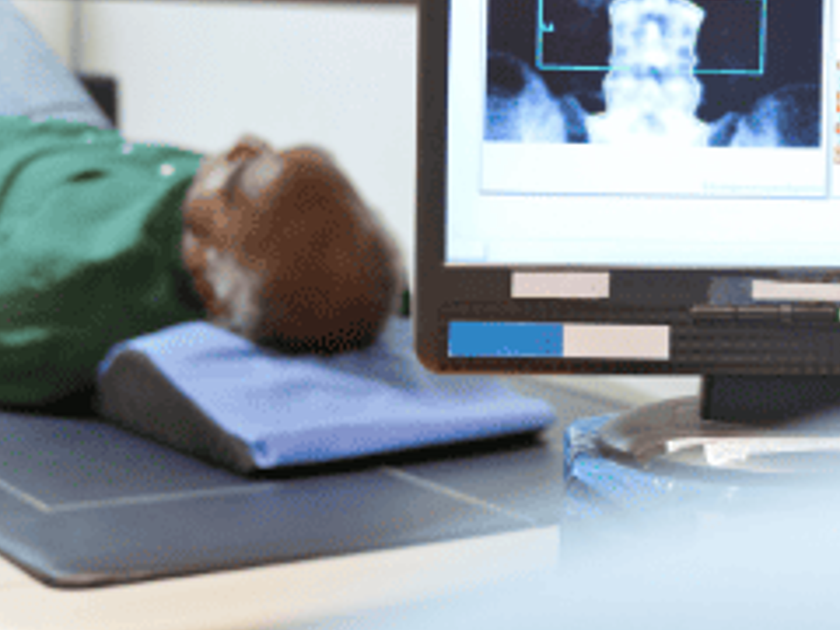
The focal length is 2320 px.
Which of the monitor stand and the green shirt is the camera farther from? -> The green shirt.
